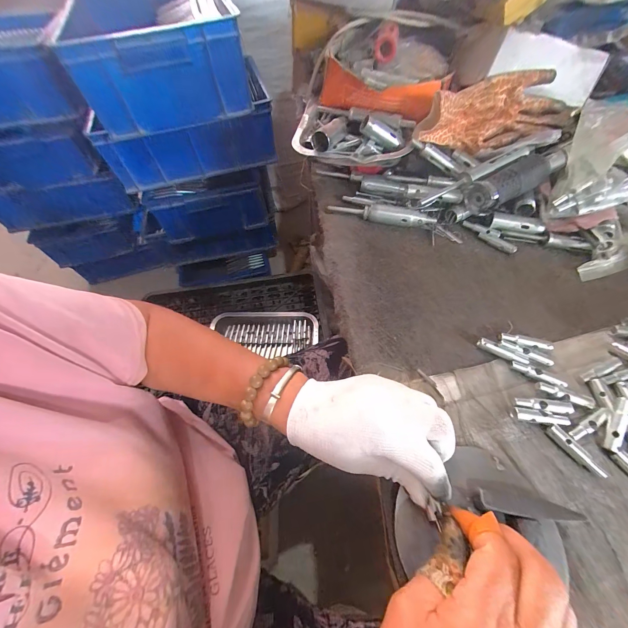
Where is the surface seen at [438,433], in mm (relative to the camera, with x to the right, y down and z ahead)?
(96, 92, 220)

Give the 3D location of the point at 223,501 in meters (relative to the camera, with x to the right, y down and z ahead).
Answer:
(-0.107, 0.221, 0.338)

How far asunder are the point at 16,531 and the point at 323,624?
351 millimetres

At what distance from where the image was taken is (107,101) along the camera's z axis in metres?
0.53

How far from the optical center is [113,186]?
2.894 ft

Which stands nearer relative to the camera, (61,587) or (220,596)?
(61,587)

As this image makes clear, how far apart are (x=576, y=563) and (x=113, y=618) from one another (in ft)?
1.10

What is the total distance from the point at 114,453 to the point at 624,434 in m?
0.45

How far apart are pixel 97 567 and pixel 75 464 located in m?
0.07

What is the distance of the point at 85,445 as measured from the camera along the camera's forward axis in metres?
0.21

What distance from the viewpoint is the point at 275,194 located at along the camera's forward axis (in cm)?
119.8

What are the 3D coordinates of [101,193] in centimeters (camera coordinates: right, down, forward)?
(-66.3, -37.4, 89.3)

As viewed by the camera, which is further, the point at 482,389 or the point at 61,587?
the point at 482,389

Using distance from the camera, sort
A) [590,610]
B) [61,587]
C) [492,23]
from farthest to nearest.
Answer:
[492,23] > [590,610] > [61,587]

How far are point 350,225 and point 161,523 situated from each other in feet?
1.29

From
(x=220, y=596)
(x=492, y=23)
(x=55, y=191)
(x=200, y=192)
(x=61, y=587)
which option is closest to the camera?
(x=61, y=587)

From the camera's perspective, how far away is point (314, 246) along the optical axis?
2.753ft

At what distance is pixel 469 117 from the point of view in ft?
1.39

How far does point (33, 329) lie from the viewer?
0.20m

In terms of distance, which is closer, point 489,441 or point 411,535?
point 411,535

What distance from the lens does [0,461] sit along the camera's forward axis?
0.551 ft

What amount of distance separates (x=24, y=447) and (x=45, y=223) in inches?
40.76

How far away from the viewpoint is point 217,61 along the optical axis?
1.717 ft
